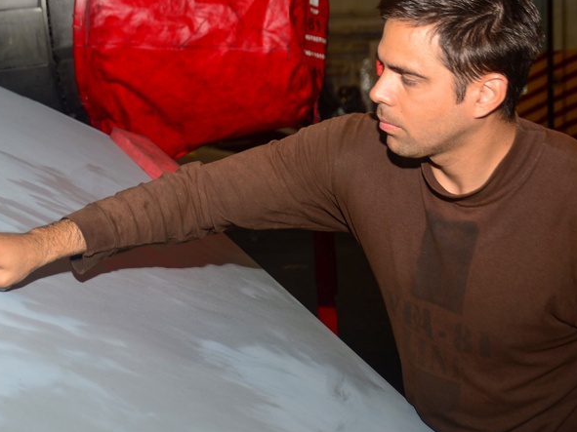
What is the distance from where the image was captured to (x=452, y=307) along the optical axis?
1278mm

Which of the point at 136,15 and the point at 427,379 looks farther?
the point at 136,15

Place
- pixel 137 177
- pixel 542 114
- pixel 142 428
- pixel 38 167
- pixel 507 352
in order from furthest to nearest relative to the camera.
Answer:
pixel 542 114 > pixel 137 177 > pixel 38 167 > pixel 507 352 > pixel 142 428

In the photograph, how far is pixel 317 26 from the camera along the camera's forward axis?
2257mm

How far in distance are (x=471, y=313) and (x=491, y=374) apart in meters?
0.11

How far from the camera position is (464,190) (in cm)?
126

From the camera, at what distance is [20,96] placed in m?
2.10

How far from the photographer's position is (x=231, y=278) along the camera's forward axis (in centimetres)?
159

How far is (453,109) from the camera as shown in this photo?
3.88ft

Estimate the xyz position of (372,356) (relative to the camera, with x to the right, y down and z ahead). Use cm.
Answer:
(34, 58, 338)

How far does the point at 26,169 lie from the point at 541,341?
37.5 inches

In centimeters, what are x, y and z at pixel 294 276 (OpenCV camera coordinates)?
(3, 34, 457)

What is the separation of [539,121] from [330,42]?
297 cm

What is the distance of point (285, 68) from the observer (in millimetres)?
2165

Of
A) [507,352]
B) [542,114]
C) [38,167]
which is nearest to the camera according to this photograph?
[507,352]

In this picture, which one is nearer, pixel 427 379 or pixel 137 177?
pixel 427 379

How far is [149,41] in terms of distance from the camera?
2036mm

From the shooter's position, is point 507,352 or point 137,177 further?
point 137,177

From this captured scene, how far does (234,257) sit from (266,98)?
57 centimetres

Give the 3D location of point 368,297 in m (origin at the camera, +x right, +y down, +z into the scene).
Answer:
(0.41, 0.42, 4.21)

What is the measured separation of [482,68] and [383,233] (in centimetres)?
31

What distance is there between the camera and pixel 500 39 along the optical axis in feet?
3.82

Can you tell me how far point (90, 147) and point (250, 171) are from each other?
669 mm
